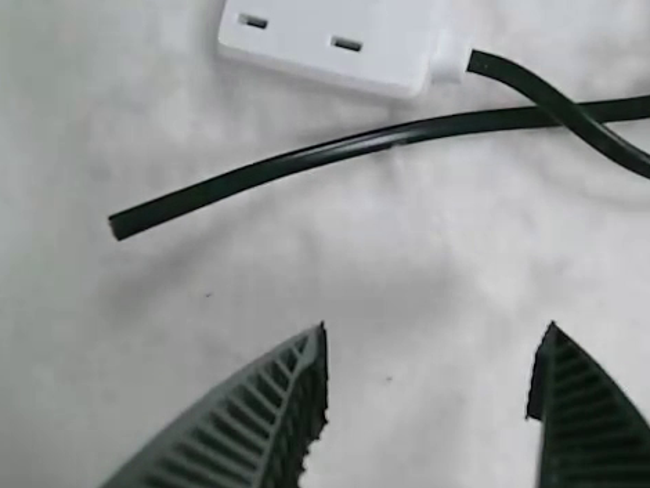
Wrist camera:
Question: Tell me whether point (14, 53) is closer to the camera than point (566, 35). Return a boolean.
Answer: False

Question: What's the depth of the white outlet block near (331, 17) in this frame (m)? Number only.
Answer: 0.133

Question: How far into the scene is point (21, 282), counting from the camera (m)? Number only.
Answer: 0.175

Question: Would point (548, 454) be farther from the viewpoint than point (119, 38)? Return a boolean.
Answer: False

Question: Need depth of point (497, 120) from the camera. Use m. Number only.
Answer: 0.141

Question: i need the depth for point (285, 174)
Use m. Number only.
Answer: 0.145

